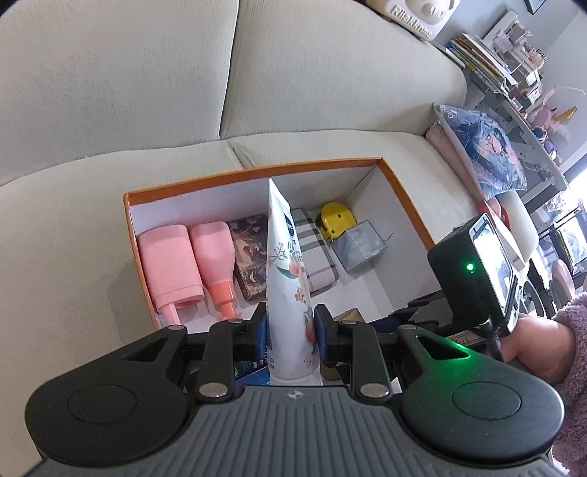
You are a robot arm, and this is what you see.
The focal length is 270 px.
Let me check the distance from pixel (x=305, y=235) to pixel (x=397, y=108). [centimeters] roughly 49.2 cm
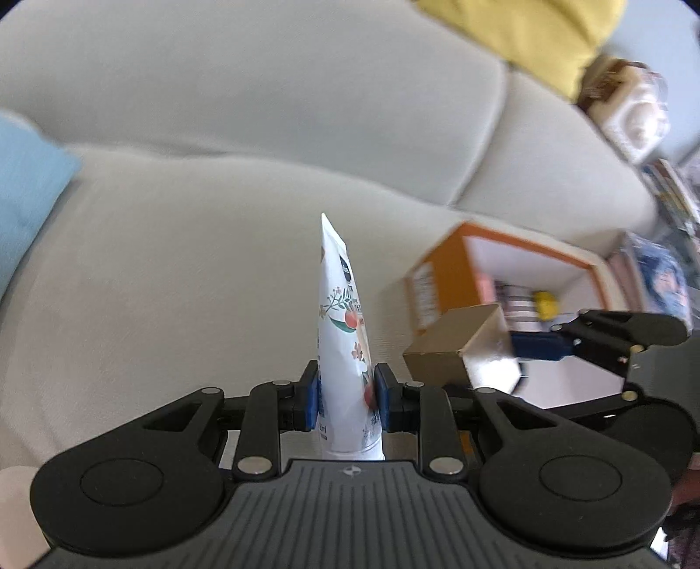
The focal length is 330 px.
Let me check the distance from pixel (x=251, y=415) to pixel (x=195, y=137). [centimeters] roughly 41.5 cm
